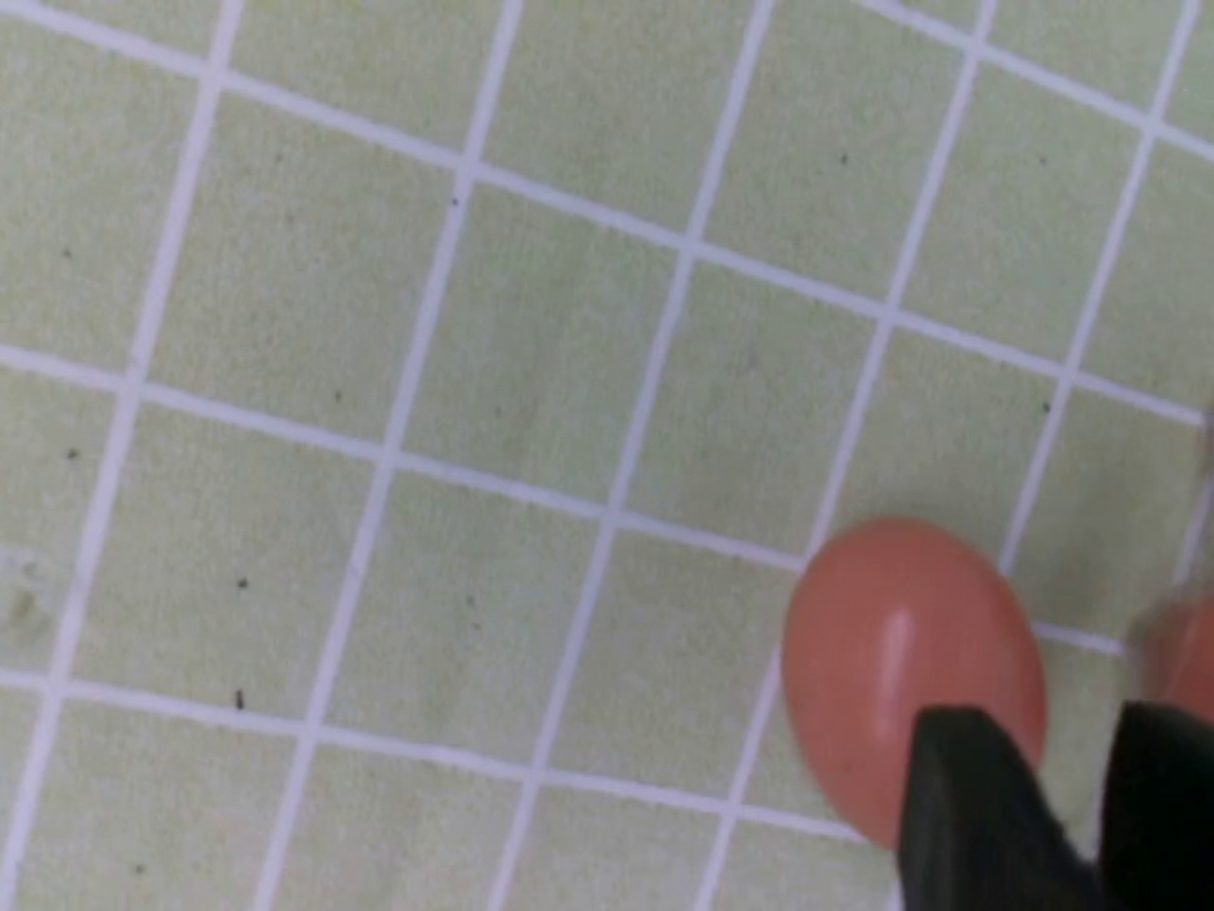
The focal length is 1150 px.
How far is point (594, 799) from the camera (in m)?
0.214
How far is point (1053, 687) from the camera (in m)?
0.238
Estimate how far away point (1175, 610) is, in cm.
23.2
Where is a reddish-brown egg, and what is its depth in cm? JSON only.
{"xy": [903, 625], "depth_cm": 19.1}
